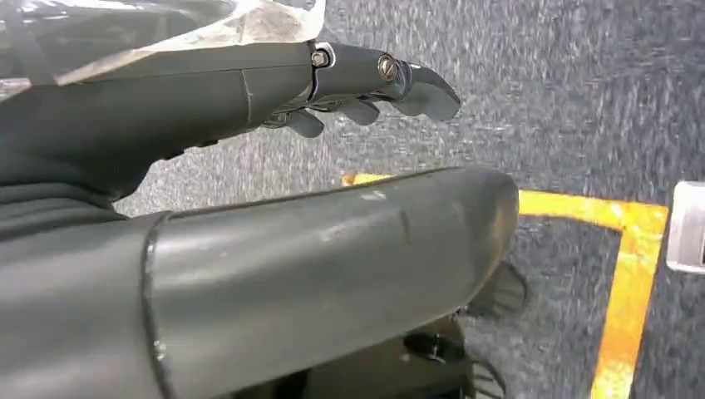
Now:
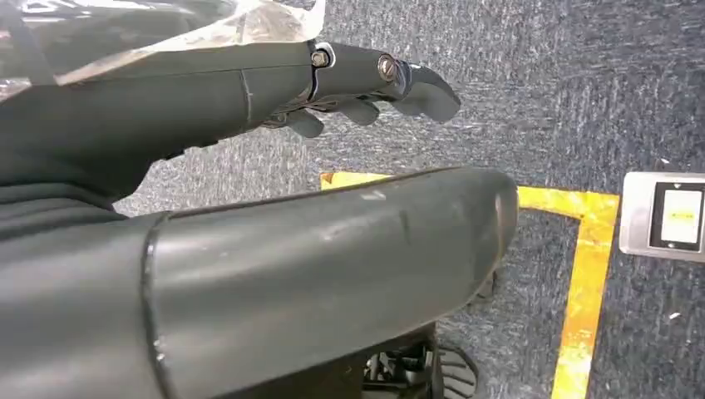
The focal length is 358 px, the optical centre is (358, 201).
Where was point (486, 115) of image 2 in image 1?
[519, 116]
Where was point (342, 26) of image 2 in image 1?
[365, 21]
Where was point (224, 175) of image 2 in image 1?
[244, 174]
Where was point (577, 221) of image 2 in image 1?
[618, 233]
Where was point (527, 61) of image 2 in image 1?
[566, 58]
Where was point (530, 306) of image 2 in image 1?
[564, 321]
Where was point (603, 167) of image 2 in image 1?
[651, 175]
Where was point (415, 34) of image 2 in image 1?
[442, 30]
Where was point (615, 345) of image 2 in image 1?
[659, 368]
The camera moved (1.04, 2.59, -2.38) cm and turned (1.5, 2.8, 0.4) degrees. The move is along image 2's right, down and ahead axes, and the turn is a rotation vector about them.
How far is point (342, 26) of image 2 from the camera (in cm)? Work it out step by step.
Match in image 1: (365, 21)
Lens distortion: small
Corrected for the turn = (365, 21) rotated by (-1.5, -2.8, -0.4) degrees = (346, 33)
Parallax in y = 33 - 26 = 7 px, too small to triangulate
Depth ≈ 73.5 cm
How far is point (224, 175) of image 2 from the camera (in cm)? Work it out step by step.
Match in image 1: (244, 174)
Lens distortion: small
Corrected for the turn = (244, 174) rotated by (-1.5, -2.8, -0.4) degrees = (224, 184)
Parallax in y = 184 - 175 = 9 px, too small to triangulate
Depth ≈ 91.7 cm
